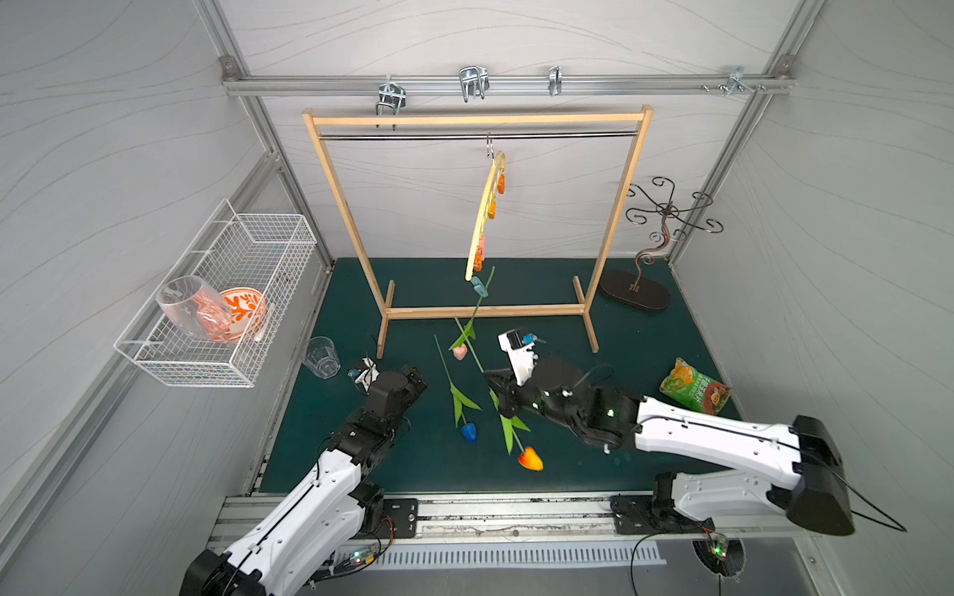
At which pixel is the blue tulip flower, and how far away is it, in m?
(470, 432), 0.839 m
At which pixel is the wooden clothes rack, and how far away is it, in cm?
(582, 310), 108.2 cm
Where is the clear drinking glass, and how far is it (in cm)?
(322, 358), 98.8 cm
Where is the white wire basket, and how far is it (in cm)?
(255, 263), 78.9 cm
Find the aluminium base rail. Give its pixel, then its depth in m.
(470, 520), 0.762 m
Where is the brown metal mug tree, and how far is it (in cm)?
(618, 285), 114.5 cm
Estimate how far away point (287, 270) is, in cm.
71.3
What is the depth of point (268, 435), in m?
0.914
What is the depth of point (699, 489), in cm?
59.9
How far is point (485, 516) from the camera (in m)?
0.766
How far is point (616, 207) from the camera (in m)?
0.791
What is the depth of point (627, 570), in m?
0.696
